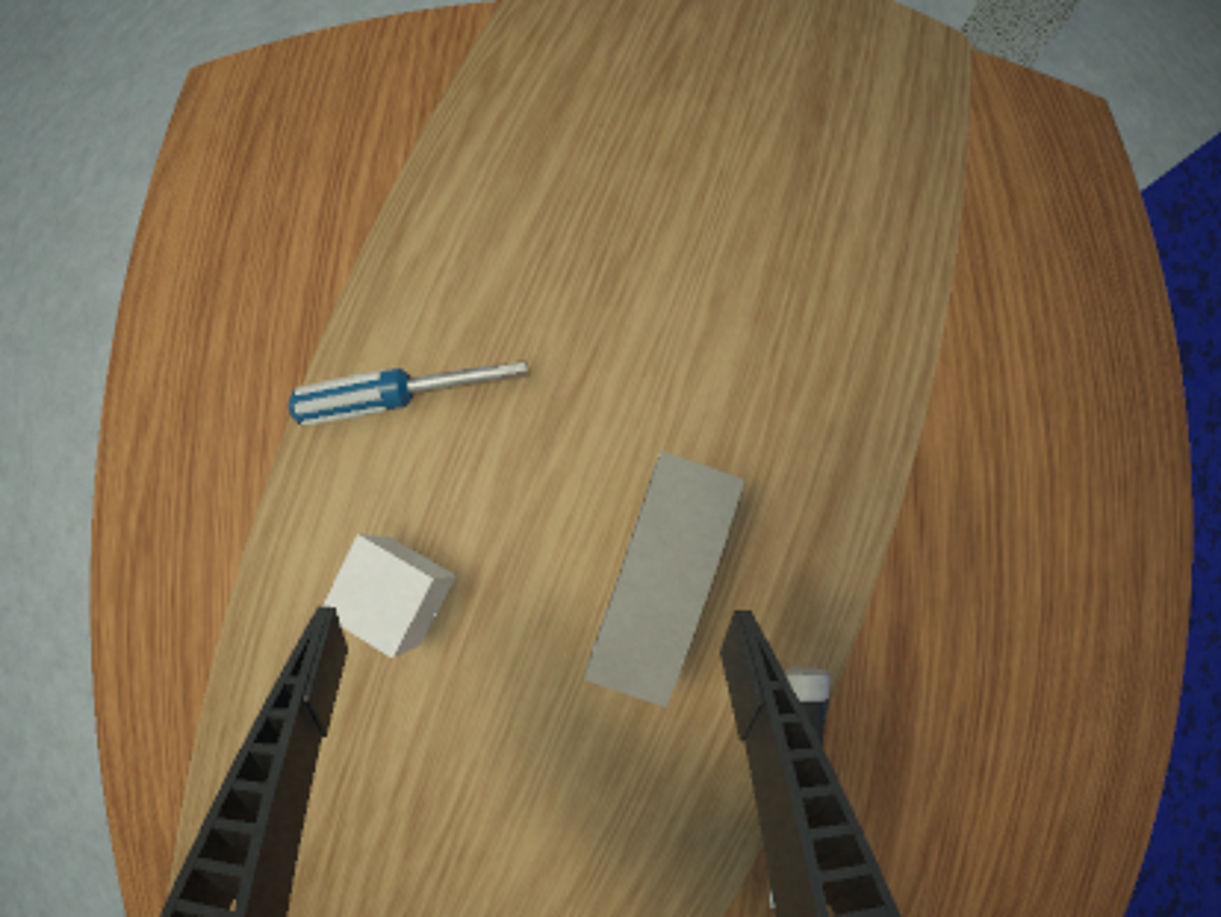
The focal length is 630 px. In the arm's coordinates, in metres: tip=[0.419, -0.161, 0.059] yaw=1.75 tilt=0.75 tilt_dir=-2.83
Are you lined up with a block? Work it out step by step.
Block: at (665, 579)
Where the gripper would land if lowered straight down: (567, 599)
Error right in the image ≈ 0.033 m
Error up in the image ≈ 0.010 m
Image right, in the arm's axes = (cos(yaw), sin(yaw)) = (cos(1.75), sin(1.75)) = (-0.178, 0.984)
Image up, in the arm's axes = (-sin(yaw), cos(yaw)) = (-0.984, -0.178)
Move = error right · image right + error up · image up = 0.033 · (-0.178, 0.984) + 0.010 · (-0.984, -0.178) = (-0.016, 0.031) m
Target = tip + move = (0.419, -0.161) + (-0.016, 0.031) = (0.403, -0.130) m
Length of the move = √((-0.016)² + 0.031²) = 0.035 m
Lined up (within 0.02 m)? 0.035 ≥ 0.02, so no
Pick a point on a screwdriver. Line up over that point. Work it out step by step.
Screwdriver: at (384, 390)
Where the gripper would land if lowered straight down: (567, 599)
Error right in the image ≈ -0.069 m
Error up in the image ≈ 0.080 m
Image right, in the arm's axes = (cos(yaw), sin(yaw)) = (cos(1.75), sin(1.75)) = (-0.178, 0.984)
Image up, in the arm's axes = (-sin(yaw), cos(yaw)) = (-0.984, -0.178)
Move = error right · image right + error up · image up = -0.069 · (-0.178, 0.984) + 0.080 · (-0.984, -0.178) = (-0.066, -0.082) m
Target = tip + move = (0.419, -0.161) + (-0.066, -0.082) = (0.353, -0.243) m
Length of the move = √((-0.066)² + (-0.082)²) = 0.105 m
Already lined up (within 0.02 m)? 0.105 ≥ 0.02, so no
